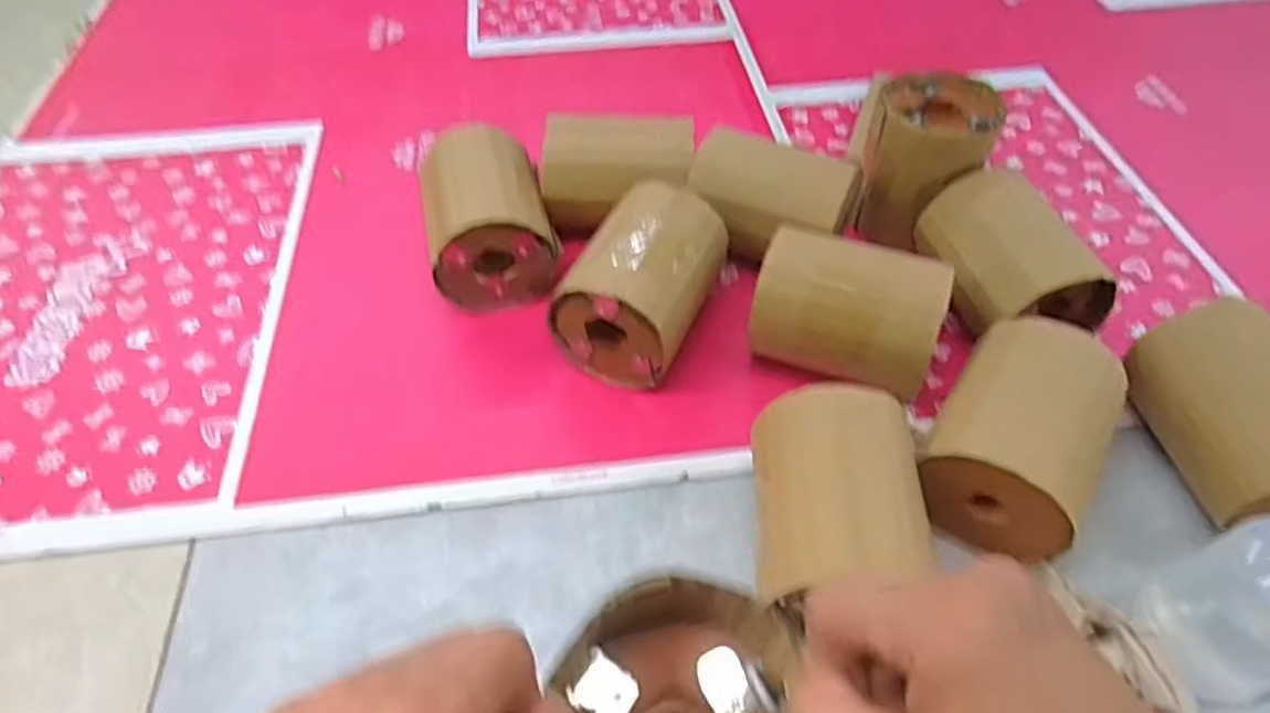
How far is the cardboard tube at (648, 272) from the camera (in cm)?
50.7
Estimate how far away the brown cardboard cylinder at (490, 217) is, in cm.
55.5
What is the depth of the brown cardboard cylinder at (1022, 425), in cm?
42.9
